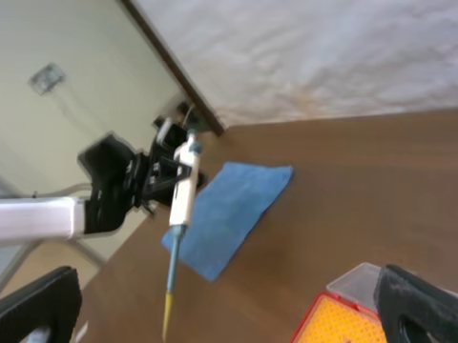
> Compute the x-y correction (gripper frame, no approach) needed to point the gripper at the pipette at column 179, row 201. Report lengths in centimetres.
6.8 centimetres to the left / 15.6 centimetres down
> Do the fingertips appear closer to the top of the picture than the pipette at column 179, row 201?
no
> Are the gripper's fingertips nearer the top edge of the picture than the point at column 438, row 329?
yes
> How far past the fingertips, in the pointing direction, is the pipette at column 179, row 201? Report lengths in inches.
about 10.8 inches
